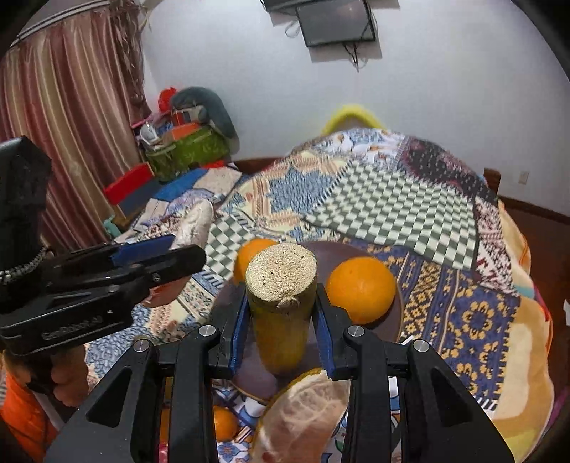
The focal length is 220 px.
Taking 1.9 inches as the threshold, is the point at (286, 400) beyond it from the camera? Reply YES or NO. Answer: YES
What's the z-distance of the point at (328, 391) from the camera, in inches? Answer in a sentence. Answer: Measured from the camera, the point at (328, 391) is 4.6 inches away.
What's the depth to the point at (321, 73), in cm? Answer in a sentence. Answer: Seen from the camera, the point at (321, 73) lies at a depth of 100.9 centimetres.
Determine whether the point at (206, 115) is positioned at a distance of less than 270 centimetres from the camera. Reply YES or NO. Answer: YES
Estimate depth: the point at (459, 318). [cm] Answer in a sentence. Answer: The distance between the lens and the point at (459, 318) is 15.2 centimetres.
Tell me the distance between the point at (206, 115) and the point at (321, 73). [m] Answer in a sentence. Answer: The 3D distance between the point at (206, 115) and the point at (321, 73) comes to 0.858 metres.
